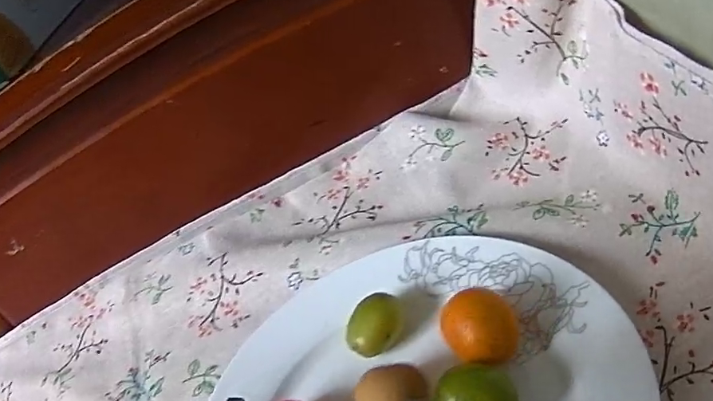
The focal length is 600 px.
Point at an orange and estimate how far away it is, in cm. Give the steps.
Location: (476, 322)
Endpoints: (439, 325), (518, 325)
Apparent size = 518 - 439 = 79 px
Real size ~ 3.3 cm
Depth = focal length * real size / apparent size = 600 * 3.3 / 79 = 25.1 cm
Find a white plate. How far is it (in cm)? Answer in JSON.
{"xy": [582, 372], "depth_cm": 22.1}
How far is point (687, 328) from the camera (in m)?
0.217
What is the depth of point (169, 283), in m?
0.377
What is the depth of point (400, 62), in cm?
35.3
